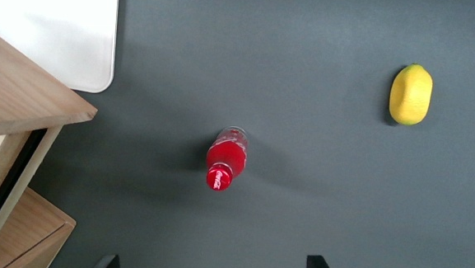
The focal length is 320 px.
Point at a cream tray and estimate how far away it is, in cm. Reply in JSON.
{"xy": [53, 11], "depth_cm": 50.2}
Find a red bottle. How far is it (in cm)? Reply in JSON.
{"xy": [226, 157], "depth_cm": 38.4}
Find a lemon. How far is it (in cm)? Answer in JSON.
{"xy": [411, 96], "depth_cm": 43.8}
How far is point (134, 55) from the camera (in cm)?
50.8
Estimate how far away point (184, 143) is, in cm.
53.6
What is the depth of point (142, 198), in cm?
57.0
